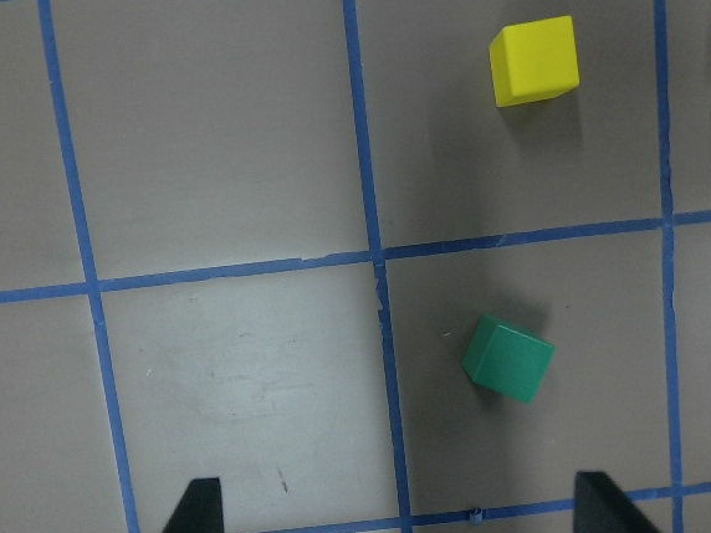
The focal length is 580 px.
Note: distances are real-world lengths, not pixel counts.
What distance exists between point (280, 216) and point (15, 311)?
236 mm

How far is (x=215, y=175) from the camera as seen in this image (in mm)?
469

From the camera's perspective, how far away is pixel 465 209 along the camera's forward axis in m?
0.48

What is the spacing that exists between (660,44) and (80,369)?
54.5cm

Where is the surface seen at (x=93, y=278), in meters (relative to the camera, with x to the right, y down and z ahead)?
(-0.217, 0.010, 0.476)

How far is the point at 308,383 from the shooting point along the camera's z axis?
48.9 centimetres

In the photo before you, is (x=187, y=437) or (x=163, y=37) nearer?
(x=163, y=37)

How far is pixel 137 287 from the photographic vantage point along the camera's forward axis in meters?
0.48

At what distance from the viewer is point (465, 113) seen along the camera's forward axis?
46.8 centimetres

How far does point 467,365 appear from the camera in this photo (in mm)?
466

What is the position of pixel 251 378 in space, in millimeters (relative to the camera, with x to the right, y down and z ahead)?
(-88, 95, 488)

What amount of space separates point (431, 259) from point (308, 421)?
17.5cm

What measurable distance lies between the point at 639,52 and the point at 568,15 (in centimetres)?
6.4

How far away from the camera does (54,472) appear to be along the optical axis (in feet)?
1.62

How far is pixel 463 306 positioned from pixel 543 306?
68mm

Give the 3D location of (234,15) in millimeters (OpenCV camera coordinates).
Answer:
(-95, -197, 457)

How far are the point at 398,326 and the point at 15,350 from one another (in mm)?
324

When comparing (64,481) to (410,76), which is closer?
(410,76)

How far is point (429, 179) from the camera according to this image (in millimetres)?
473

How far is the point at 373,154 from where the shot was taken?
0.47 meters
